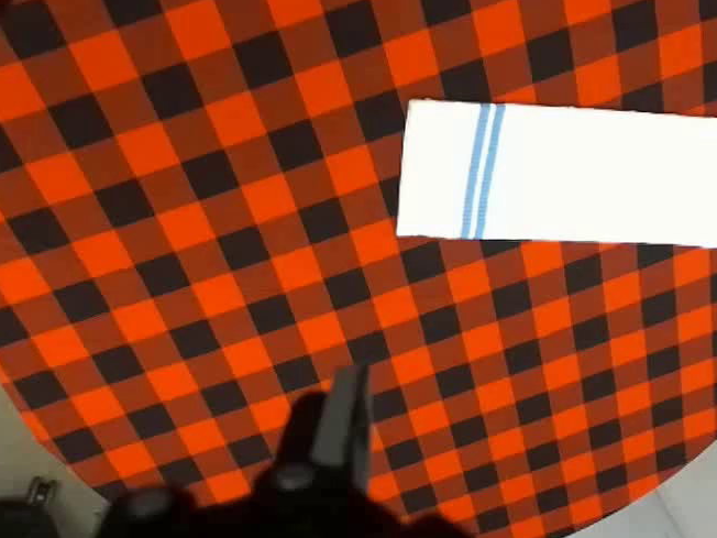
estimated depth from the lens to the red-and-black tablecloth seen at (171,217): 0.767m
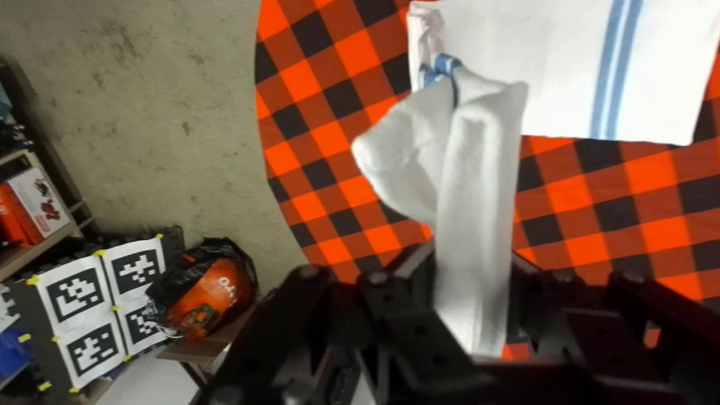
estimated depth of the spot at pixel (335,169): 0.602m
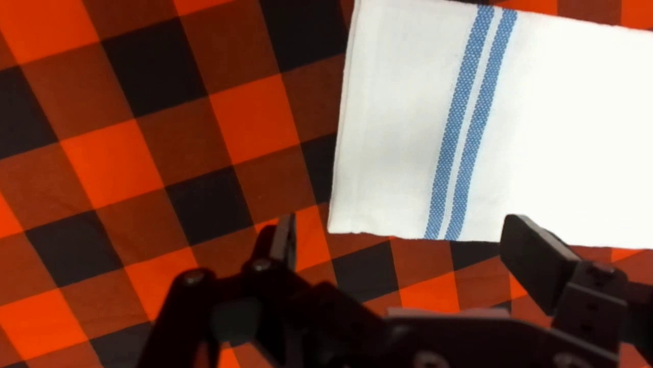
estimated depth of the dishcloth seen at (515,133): 0.233m
